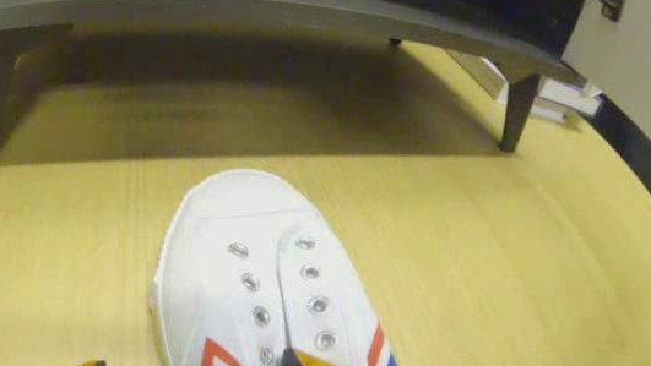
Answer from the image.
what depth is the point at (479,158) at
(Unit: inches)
13.5 inches

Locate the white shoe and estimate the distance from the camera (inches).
(253,336), 5.2 inches

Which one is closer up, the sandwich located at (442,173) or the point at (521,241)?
No sandwich in this image

